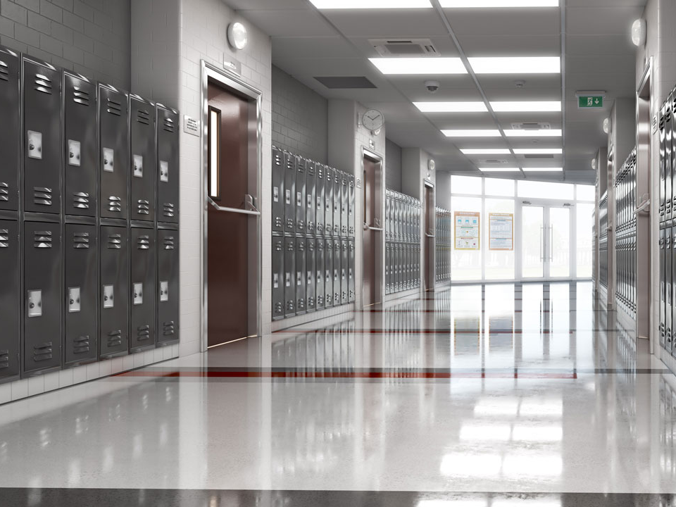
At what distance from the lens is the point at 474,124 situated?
1403 cm

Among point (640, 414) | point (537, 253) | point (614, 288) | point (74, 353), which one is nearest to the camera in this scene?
point (640, 414)

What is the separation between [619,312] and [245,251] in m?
5.71

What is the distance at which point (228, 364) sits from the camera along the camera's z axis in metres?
6.16

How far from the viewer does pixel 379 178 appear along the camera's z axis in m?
13.8

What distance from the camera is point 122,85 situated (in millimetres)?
6577

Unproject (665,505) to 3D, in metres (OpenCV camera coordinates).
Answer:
(1.07, 0.82, 2.63)

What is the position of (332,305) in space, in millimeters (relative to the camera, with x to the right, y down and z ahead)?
(-73, 719, 10922)

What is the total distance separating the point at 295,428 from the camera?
3837mm

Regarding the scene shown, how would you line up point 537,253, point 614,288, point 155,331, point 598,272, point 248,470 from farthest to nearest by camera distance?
1. point 537,253
2. point 598,272
3. point 614,288
4. point 155,331
5. point 248,470

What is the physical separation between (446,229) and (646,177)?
12721 mm

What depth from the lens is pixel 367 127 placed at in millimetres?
12010

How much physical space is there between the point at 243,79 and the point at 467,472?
5685 millimetres

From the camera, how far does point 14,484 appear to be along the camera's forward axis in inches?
113

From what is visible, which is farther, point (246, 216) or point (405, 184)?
point (405, 184)

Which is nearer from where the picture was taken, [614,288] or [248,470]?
[248,470]

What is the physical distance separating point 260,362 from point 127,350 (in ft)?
3.56

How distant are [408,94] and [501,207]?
544 inches

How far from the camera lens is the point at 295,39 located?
8626 mm

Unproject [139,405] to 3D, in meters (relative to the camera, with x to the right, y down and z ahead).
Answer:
(-1.11, 0.86, 4.46)

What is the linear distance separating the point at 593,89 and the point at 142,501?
981 cm

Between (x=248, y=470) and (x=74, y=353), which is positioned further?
(x=74, y=353)

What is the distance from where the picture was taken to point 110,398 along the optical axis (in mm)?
4706
